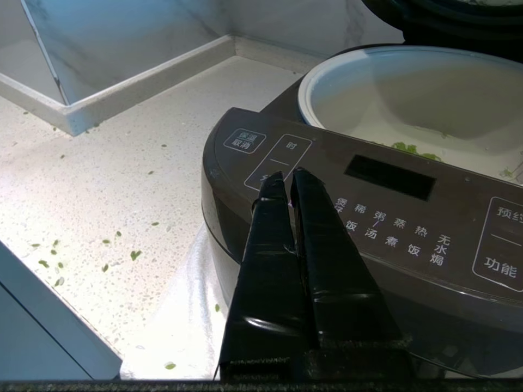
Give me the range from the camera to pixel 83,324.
Depth: 31.1 centimetres.
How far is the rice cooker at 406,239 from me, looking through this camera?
13.7 centimetres.
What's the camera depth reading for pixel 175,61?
About 63.6 centimetres.
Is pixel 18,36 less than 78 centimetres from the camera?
yes
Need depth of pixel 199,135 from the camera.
Estimated at 49.6 centimetres.
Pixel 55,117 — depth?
Pixel 55,117 sits about 51.3 centimetres away.
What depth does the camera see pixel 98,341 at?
30.8 centimetres from the camera.
